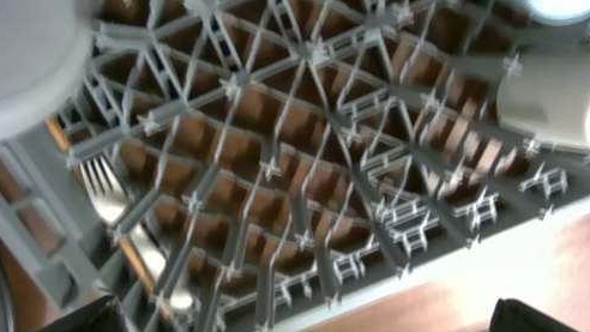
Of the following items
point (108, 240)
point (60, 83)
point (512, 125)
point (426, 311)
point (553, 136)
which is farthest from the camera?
point (426, 311)

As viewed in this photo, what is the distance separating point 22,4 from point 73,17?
0.086ft

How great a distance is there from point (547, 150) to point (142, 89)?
322 mm

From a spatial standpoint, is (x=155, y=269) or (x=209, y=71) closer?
(x=209, y=71)

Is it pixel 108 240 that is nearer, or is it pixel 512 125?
pixel 512 125

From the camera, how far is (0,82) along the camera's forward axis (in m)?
0.21

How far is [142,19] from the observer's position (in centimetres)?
29.2

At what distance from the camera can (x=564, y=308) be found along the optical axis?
396mm

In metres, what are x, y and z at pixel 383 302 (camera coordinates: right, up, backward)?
(0.088, -0.136, -0.381)

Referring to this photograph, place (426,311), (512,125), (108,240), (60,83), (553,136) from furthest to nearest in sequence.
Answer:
(426,311)
(108,240)
(512,125)
(553,136)
(60,83)

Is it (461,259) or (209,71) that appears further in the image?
(461,259)

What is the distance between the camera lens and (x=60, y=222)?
27.6 centimetres

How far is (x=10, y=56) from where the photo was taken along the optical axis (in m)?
0.21

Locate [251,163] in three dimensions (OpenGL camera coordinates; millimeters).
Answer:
(-37, 2, -332)

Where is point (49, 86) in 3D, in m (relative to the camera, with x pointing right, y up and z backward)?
(-0.139, 0.045, -0.226)

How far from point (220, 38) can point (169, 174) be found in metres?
0.12

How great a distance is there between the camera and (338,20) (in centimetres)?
29.5

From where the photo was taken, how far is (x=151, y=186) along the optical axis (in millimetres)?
322

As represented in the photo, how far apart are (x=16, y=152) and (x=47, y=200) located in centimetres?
3.7

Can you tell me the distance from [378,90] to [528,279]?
0.844ft

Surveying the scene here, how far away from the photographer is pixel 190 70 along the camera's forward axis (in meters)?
0.29

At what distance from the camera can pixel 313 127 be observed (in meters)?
0.33

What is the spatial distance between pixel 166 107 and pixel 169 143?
0.179ft
